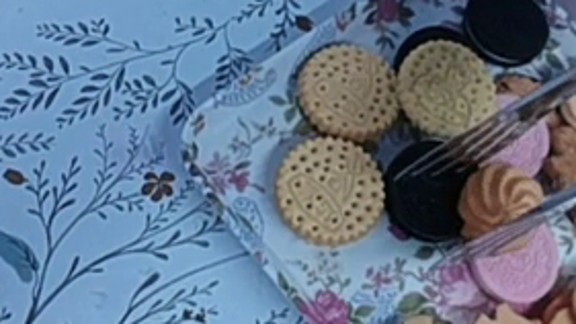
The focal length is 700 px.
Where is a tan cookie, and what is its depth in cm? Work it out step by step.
Pixel: (326, 183)
Edges: (275, 191), (384, 191)
Size in the image = 384 − 275 = 109 px
Physical size ≈ 4.7 cm
Depth = focal length × physical size ÷ size in the image = 700 × 4.7 ÷ 109 = 30.2 cm
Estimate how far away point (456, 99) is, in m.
0.318
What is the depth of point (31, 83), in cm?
29.1
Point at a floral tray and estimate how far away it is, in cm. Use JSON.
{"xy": [355, 292], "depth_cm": 29.1}
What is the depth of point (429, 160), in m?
0.307
